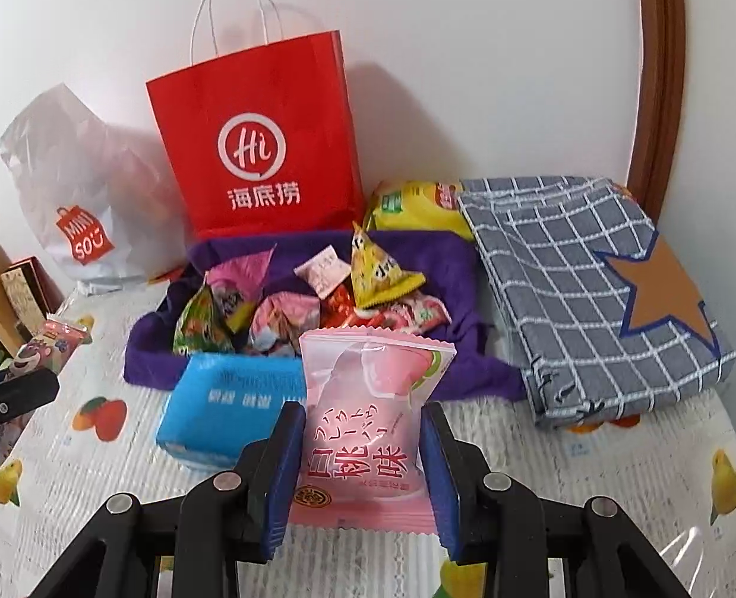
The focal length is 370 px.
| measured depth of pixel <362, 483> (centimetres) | 9.2 |
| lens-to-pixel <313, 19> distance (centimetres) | 37.7 |
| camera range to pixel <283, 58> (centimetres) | 30.8 |
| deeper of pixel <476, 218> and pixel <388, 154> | pixel <388, 154> |
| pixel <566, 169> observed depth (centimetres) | 49.9 |
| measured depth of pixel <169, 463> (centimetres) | 25.8 |
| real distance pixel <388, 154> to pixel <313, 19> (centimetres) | 22.9 |
